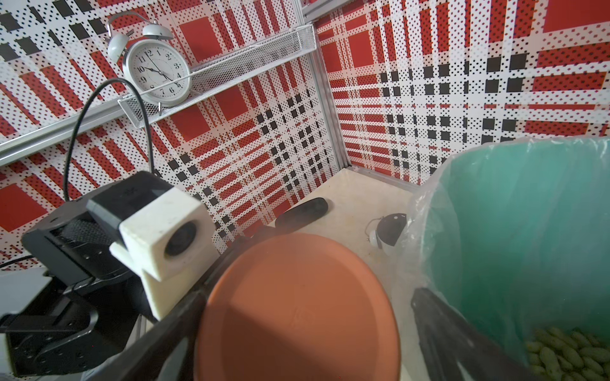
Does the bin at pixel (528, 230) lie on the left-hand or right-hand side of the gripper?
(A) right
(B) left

A

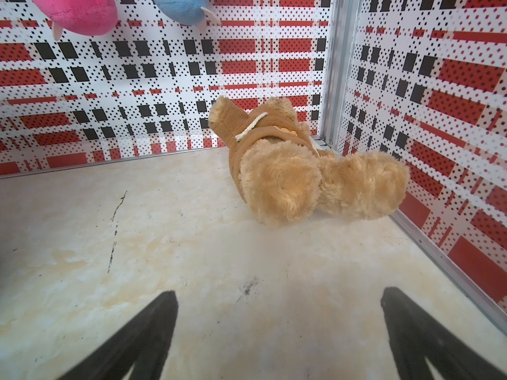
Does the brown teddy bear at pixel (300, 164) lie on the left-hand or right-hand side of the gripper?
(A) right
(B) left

A

